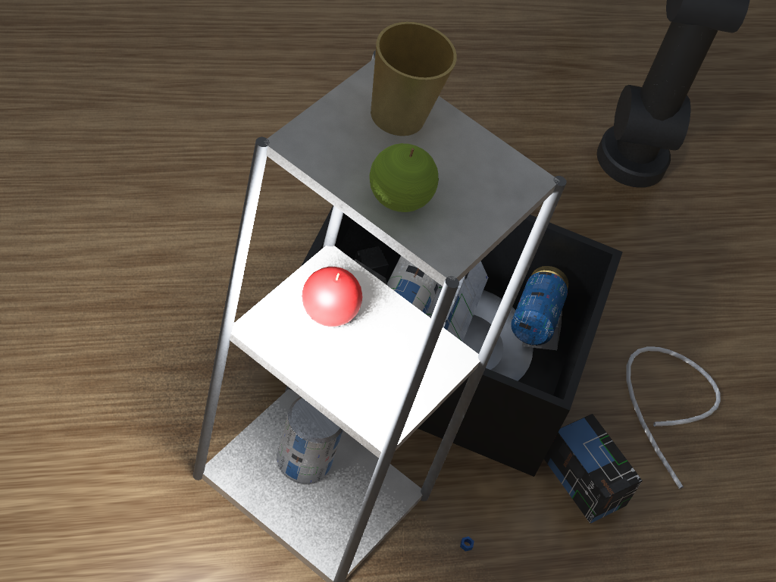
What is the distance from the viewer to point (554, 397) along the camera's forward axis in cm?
195.0

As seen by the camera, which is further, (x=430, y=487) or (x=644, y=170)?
(x=644, y=170)

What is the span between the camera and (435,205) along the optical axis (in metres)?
1.464

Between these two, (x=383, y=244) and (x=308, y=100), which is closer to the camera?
(x=383, y=244)

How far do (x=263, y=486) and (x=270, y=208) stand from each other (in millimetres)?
495

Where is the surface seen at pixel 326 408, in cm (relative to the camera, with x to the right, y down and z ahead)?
(-6.9, 13.2, 167.7)

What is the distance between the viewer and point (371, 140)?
1.501 metres

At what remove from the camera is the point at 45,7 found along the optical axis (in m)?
2.441

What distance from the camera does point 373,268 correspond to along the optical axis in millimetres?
2194

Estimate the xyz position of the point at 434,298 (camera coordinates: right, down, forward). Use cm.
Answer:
(6.5, 1.0, 209.4)

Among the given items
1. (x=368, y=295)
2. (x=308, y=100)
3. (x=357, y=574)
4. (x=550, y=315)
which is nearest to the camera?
(x=368, y=295)

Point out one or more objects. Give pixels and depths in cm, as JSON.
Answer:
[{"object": "can", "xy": [307, 443], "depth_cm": 189.9}, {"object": "jar", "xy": [540, 306], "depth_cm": 207.1}]

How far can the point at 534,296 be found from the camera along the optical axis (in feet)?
6.853

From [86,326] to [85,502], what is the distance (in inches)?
10.96

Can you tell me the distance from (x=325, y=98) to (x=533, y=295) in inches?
25.96

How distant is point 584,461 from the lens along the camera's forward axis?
2020mm

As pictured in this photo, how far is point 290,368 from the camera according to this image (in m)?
1.700

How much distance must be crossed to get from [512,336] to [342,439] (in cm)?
32.7
